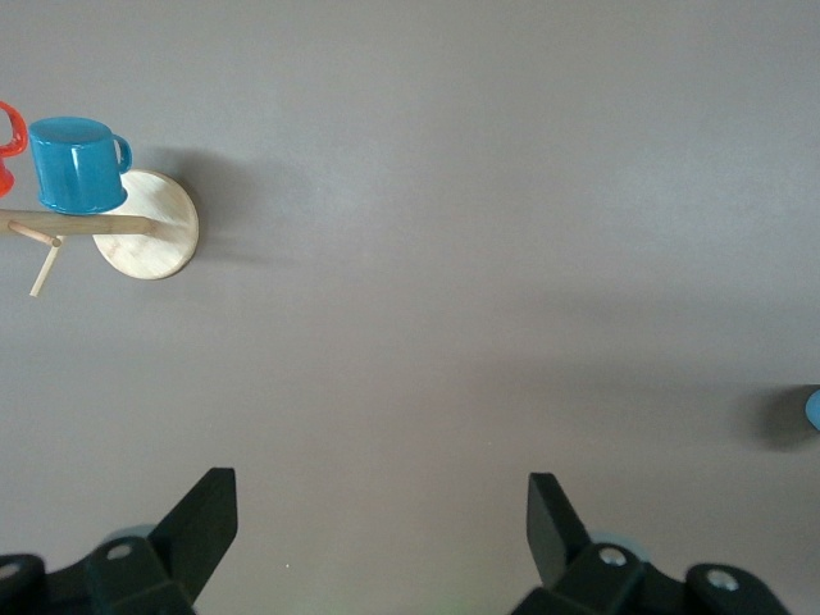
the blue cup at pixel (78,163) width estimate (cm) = 9.1
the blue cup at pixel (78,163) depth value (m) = 0.444
